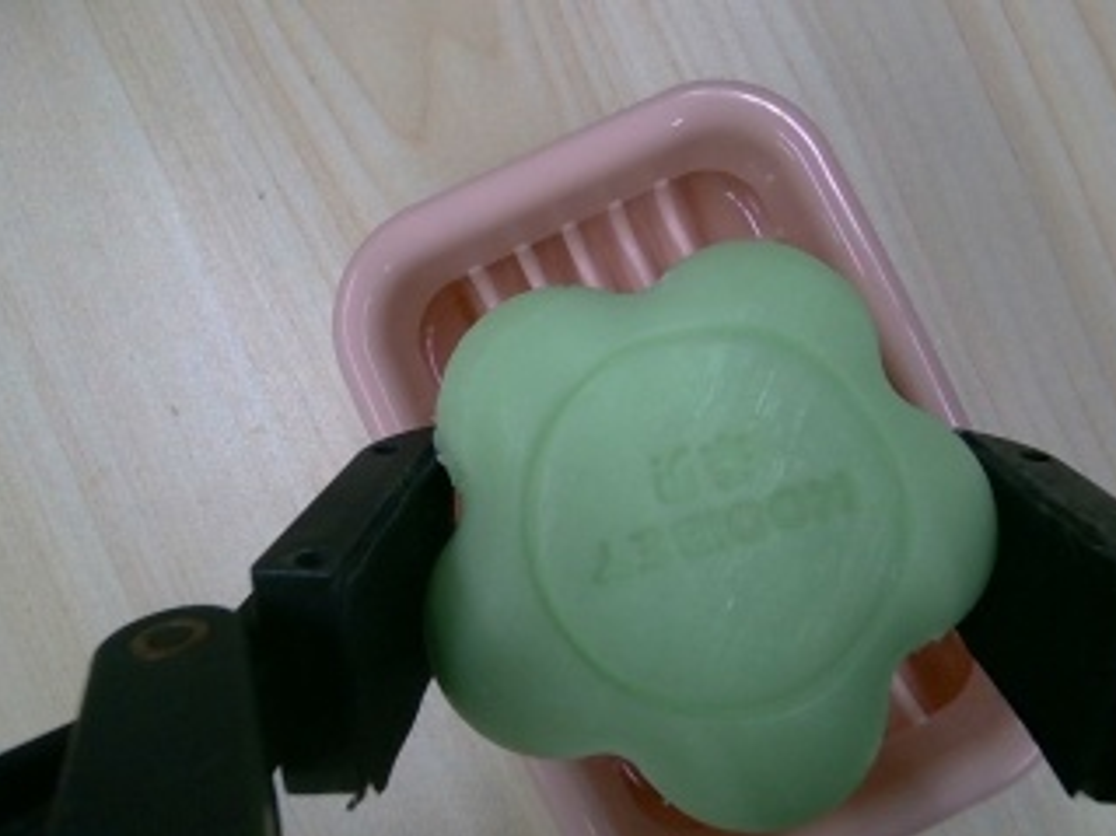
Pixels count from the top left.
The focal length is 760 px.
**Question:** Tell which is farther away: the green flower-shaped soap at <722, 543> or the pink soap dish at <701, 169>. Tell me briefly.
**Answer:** The pink soap dish sits farther back.

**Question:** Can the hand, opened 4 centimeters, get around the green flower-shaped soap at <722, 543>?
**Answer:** No

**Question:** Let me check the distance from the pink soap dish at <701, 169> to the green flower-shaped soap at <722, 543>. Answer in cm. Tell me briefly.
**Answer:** Close to 7.4 centimeters.

